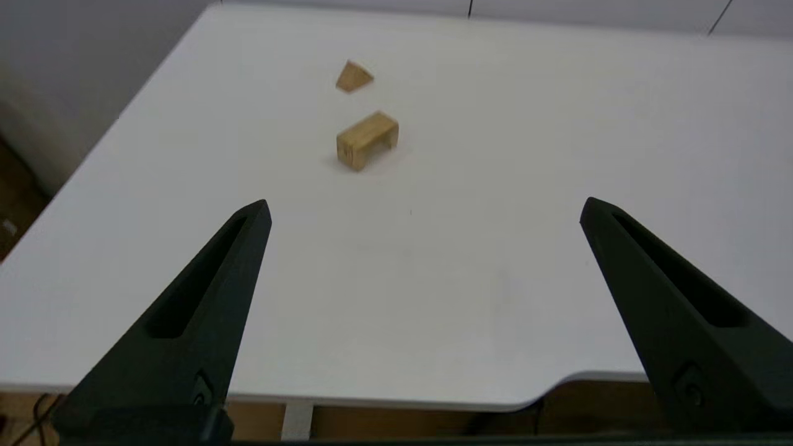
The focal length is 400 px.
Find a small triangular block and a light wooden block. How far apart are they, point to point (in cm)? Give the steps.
Small triangular block: pixel (354, 78), depth ≈ 49.2 cm
Light wooden block: pixel (375, 131), depth ≈ 39.4 cm
Difference across the image ≈ 9.5 cm
Depth difference = 49.2 - 39.4 = 9.8 cm
Distance = sqrt(difference across the image^2 + depth difference^2) = sqrt(9.5^2 + 9.8^2) = 13.6 cm
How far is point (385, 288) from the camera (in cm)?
31.6
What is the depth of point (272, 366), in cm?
27.3
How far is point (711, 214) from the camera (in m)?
0.392
